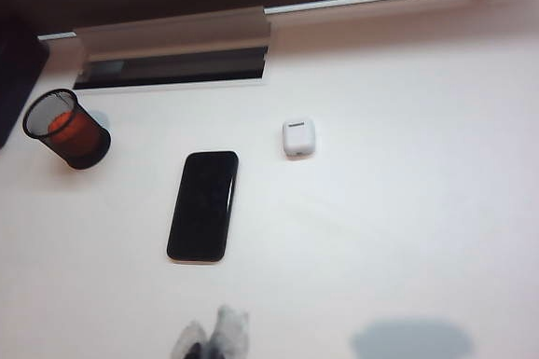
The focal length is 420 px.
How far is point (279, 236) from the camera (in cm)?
54.0
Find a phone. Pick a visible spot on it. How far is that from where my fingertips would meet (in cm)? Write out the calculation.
Where the fingertips would meet: at (206, 352), depth ~ 9.6 cm
Phone: at (204, 205), depth ~ 58.1 cm
Forward = object depth - fingertip depth = 58.1 - 9.6 = 48.5 cm
Right of the fingertips ~ -4.8 cm
Down from the fingertips ~ -1.2 cm
Straight-line distance = sqrt(forward**2 + right**2 + down**2) = sqrt(48.5**2 + (-4.8)**2 + (-1.2)**2) = 48.8 cm
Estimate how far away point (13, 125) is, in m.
0.791
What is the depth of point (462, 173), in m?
0.510
